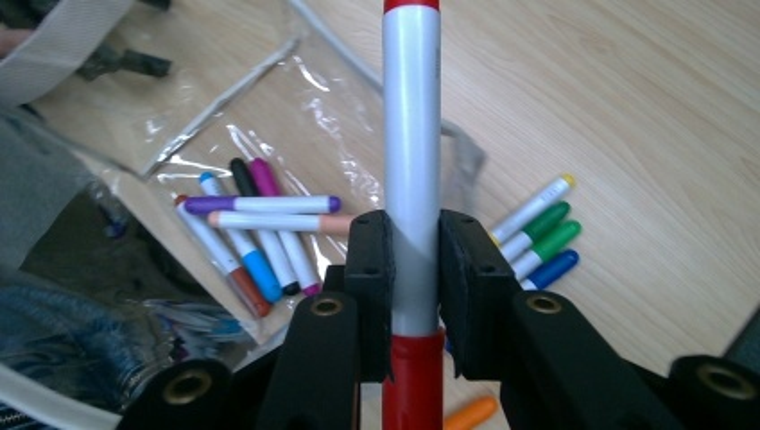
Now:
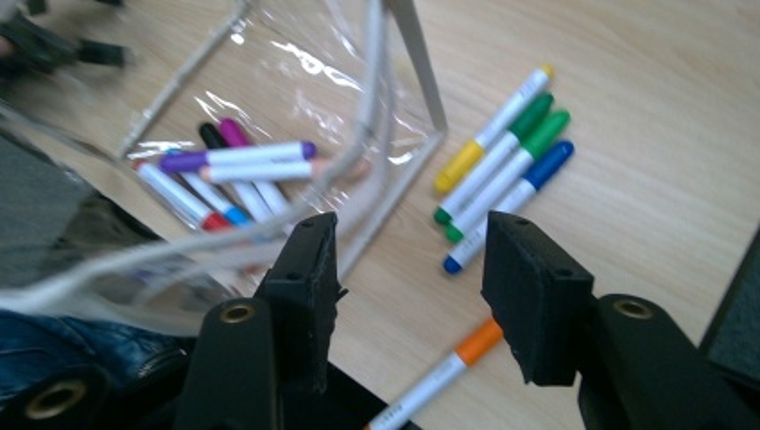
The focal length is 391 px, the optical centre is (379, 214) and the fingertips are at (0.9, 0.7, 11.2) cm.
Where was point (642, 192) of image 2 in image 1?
[629, 310]
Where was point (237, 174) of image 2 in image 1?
[262, 223]
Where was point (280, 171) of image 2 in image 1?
[304, 223]
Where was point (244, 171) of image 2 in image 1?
[270, 220]
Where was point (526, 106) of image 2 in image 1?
[544, 210]
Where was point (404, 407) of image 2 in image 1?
out of view
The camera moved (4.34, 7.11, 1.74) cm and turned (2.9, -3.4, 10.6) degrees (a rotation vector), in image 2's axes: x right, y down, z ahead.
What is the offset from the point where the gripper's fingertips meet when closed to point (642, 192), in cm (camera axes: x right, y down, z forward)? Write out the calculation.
Same point in image 1: (629, 310)
Lens distortion: small
With the camera's turn undone = (629, 310) rotated by (-2.9, 3.4, -10.6) degrees = (682, 283)
Parallax in y = 283 - 192 = 91 px
Pixels from centre = 283 - 214 = 69 px
Depth = (focal length * move down - pixels from centre * move ahead) / parallax = (391 * 7.11 - 69 * 1.74) / 91 = (2780.01 - 120.06) / 91 = 2659.95 / 91 = 29.2 cm
Right of the camera: about 19.9 cm
Down from the camera: about -1.7 cm
From the fingertips = (right, down, depth) - fingertips = (19.9, -1.7, 29.2) - (0.9, 0.7, 11.2) = (19.0, -2.4, 18.0) cm
Between the fingers? no
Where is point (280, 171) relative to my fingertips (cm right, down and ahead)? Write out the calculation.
Same point in image 1: (304, 223)
Lens distortion: small
With the camera's turn undone = (304, 223) rotated by (-2.9, 3.4, -10.6) degrees = (332, 254)
Parallax in y = 254 - 171 = 83 px
Pixels from centre = 254 - 214 = 40 px
Depth = (focal length * move down - pixels from centre * move ahead) / parallax = (391 * 7.11 - 40 * 1.74) / 83 = (2780.01 - 69.6) / 83 = 2710.41 / 83 = 32.7 cm
Right of the camera = (x - centre x) * depth / focal length = (280 - 379) * 32.7 / 391 = -8.3 cm
Down from the camera = (y - centre y) * depth / focal length = (171 - 214) * 32.7 / 391 = -3.6 cm
From the fingertips = (right, down, depth) - fingertips = (-8.3, -3.6, 32.7) - (0.9, 0.7, 11.2) = (-9.2, -4.3, 21.5) cm
Between the fingers? no
